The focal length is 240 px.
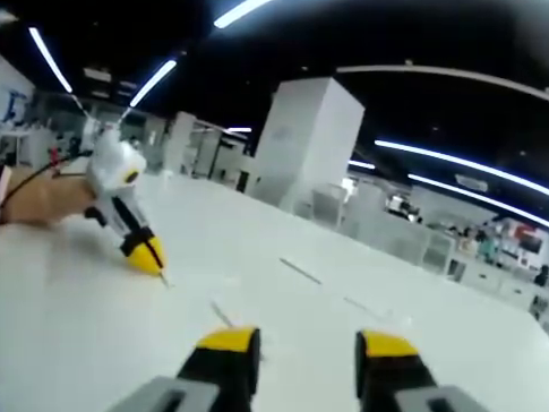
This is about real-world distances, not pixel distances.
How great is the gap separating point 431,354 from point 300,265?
1.035ft

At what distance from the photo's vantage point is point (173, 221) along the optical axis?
0.548m

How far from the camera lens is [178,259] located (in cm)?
35.5

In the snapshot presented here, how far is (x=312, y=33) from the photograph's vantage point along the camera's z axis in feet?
7.022

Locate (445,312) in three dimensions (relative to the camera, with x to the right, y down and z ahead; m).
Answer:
(0.357, 0.225, 0.370)

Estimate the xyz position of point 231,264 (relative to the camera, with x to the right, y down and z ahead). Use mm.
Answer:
(-76, 100, 402)

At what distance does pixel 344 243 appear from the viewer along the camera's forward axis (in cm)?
84.1

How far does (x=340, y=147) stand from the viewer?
3.002 m

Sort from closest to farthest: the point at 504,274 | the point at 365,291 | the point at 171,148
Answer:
the point at 365,291, the point at 504,274, the point at 171,148

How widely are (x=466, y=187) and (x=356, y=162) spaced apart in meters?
2.523

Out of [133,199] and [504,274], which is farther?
[504,274]

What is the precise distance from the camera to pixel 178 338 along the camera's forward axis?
0.598 ft

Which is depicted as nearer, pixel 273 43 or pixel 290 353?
pixel 290 353

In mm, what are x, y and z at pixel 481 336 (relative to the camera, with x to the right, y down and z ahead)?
(388, 248, 271)

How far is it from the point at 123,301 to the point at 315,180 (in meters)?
2.756

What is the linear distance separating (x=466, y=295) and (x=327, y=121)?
8.577ft

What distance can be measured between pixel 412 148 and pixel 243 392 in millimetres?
4447

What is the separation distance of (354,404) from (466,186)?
5339mm

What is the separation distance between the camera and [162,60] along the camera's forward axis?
3209 mm

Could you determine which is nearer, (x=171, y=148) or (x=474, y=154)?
(x=474, y=154)

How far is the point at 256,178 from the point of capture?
126.09 inches

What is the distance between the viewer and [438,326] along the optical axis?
30.7 cm

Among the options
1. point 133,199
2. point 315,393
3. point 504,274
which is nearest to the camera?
point 315,393
